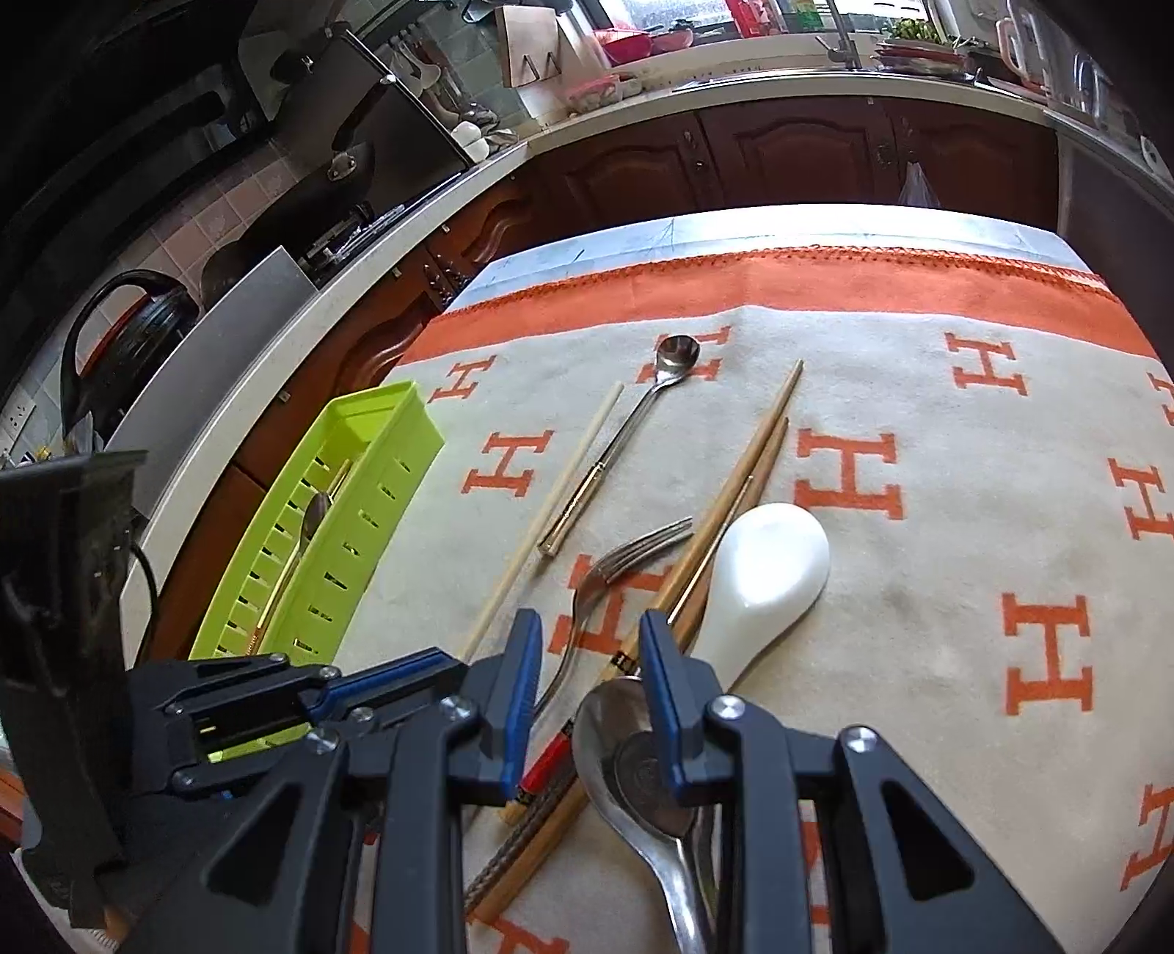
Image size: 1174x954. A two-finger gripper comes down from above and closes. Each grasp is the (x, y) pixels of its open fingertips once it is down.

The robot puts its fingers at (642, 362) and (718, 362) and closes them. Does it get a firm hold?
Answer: Yes

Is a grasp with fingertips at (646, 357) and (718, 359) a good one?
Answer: Yes

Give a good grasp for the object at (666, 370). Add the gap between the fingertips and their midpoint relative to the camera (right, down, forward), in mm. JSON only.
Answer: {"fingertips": [[646, 360], [715, 357]], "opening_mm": 41, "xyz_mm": [50, -81, 237]}

